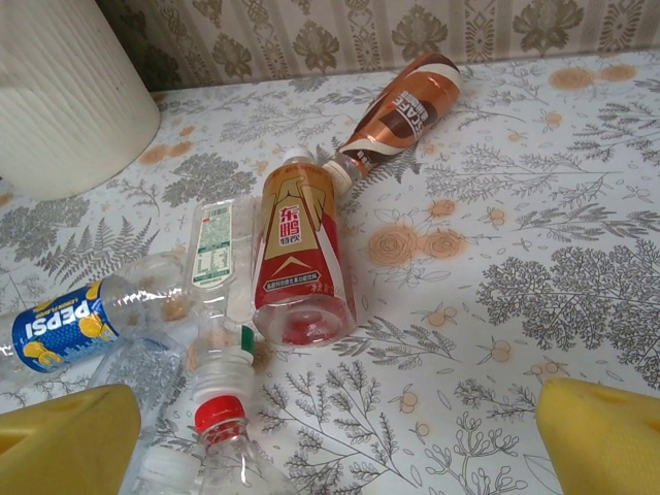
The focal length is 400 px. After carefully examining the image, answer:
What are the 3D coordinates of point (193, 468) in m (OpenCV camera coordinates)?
(-0.083, 0.131, 0.237)

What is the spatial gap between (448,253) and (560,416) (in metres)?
0.241

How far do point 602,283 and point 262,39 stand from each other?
20.41 inches

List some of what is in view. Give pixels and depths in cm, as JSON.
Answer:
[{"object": "blue-labelled bottle", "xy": [72, 322], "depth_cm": 30.5}]

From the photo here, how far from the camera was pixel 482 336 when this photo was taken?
27.2cm

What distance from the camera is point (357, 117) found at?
46.4 cm

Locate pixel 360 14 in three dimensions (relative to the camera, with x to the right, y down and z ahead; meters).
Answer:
(0.034, -0.289, 0.498)

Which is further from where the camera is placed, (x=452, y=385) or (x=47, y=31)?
(x=47, y=31)

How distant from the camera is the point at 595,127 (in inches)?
14.14

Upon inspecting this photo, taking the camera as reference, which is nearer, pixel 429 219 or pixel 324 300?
pixel 324 300

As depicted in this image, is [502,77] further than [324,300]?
Yes

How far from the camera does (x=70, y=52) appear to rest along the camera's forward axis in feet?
1.423

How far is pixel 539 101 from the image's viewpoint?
0.399 m

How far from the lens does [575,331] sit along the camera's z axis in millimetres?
258

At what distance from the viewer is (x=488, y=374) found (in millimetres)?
257

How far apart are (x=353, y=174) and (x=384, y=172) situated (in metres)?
0.038

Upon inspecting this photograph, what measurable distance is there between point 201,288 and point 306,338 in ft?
0.274

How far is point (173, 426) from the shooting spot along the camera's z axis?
0.291m
